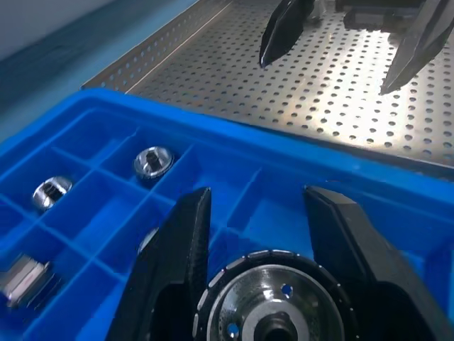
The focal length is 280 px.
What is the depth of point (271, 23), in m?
0.17
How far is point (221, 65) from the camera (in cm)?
37.3
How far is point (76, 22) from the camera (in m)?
0.52
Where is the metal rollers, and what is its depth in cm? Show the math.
Location: (273, 298)
Edge pixels: (202, 295), (345, 295)
Size in pixels = 345 - 202 = 143 px
True size: about 3.5 cm
Depth = focal length * true size / size in pixels = 280 * 3.5 / 143 = 6.9 cm
